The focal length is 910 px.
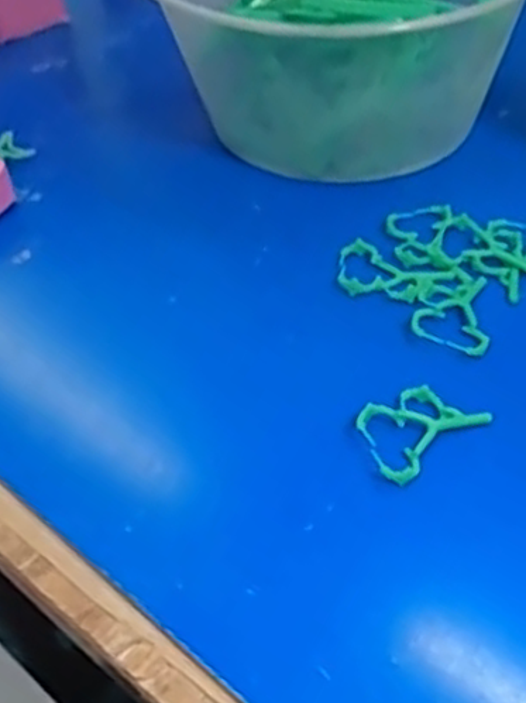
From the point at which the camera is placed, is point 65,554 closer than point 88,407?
Yes

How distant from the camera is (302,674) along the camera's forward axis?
0.218 metres

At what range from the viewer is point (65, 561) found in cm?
25.1

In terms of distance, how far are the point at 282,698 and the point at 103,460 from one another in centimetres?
9.2

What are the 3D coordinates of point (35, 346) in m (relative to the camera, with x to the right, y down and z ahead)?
(-0.075, -0.002, 0.311)

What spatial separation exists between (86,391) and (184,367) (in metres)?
0.032

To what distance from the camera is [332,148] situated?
36.4 cm

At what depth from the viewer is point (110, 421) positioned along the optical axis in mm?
287

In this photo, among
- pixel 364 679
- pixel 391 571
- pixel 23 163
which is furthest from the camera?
pixel 23 163

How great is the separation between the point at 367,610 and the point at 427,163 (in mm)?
207

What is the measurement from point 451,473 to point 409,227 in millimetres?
114

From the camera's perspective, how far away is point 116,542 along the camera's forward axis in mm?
251

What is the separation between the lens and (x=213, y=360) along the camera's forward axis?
12.04 inches

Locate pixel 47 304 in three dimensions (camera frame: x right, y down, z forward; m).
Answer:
(-0.076, -0.017, 0.329)

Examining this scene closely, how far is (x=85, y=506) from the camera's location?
10.28 inches

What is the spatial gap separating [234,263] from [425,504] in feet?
0.415

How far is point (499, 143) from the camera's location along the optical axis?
1.280ft

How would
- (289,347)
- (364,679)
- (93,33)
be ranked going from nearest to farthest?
(364,679), (289,347), (93,33)

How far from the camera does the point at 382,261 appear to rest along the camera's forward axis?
1.078 ft

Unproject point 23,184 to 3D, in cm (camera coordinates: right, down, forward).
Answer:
(-9.6, -6.7, 37.9)

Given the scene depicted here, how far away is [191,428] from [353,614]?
82mm

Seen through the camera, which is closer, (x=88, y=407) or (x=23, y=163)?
(x=88, y=407)
